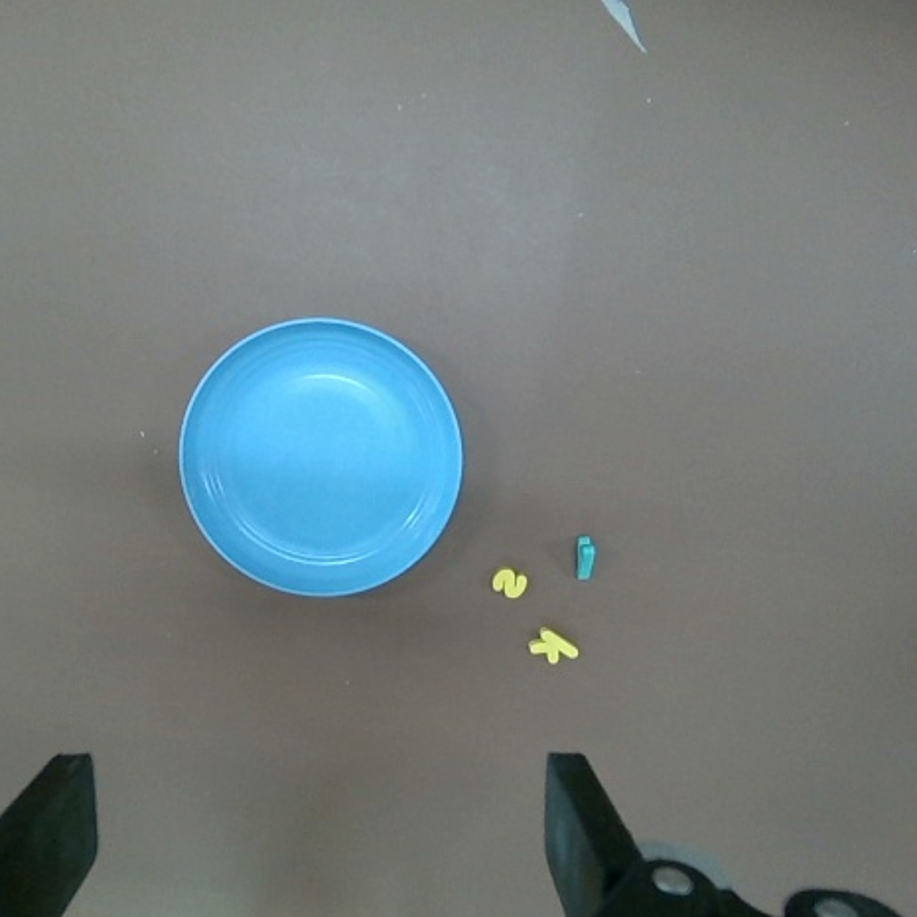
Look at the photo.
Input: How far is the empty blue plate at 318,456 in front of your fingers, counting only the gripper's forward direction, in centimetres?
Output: About 39.7 centimetres
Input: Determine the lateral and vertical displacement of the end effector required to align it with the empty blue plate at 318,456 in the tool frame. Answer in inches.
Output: Left by 1.1 inches / up by 1.8 inches
